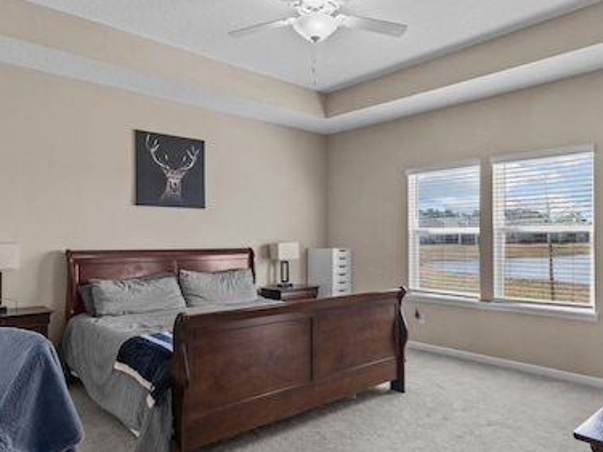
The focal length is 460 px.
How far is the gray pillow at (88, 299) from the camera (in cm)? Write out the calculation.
Edge pixels: (84, 283), (91, 316)
Actual span ~ 30.2 cm
Apparent span = sqrt((91 - 84)**2 + (316 - 283)**2) = 34 px
Distance = focal length * actual span / apparent span = 460 * 30.2 / 34 = 408.6 cm
